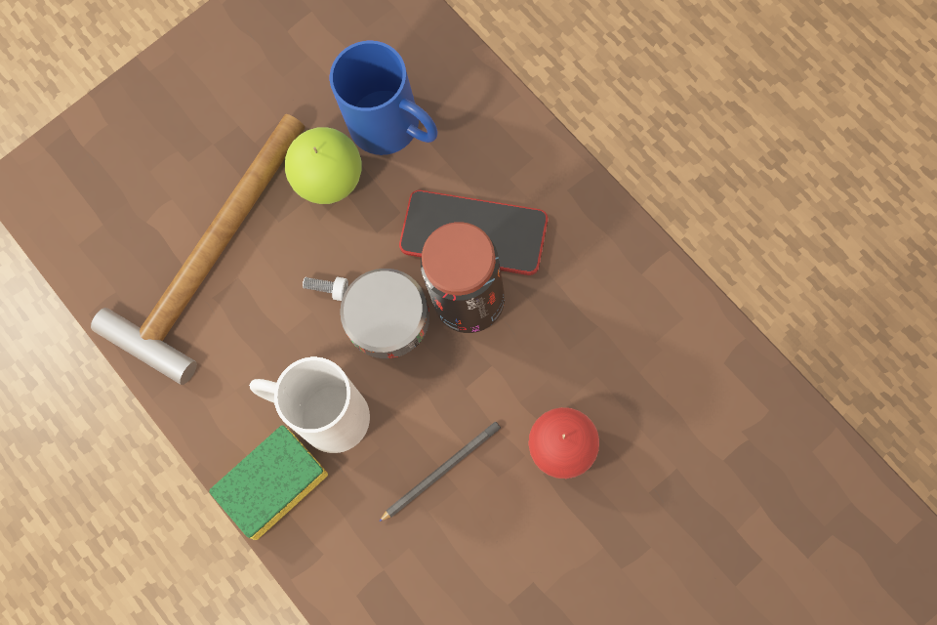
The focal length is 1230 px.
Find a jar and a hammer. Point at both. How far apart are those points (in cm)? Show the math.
Jar: pixel (463, 276), depth: about 107.9 cm
Hammer: pixel (197, 266), depth: about 122.6 cm
Difference across the image: about 26.7 cm
Depth difference = 122.6 - 107.9 = 14.7 cm
Distance = sqrt(difference across the image^2 + depth difference^2) = sqrt(26.7^2 + 14.7^2) = 30.5 cm
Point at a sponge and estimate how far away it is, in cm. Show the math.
Position in the image: (267, 482)
Edges: (230, 517), (306, 449)
Apparent size = sqrt((306 - 230)^2 + (517 - 449)^2) = 102 px
Actual size: about 9.4 cm
Distance = focal length * actual size / apparent size = 1230 * 9.4 / 102 = 113.4 cm
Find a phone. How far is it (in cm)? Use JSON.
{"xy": [495, 218], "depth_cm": 123.3}
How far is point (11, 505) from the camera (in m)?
1.94
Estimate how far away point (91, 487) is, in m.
1.94
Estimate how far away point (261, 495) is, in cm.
115.3
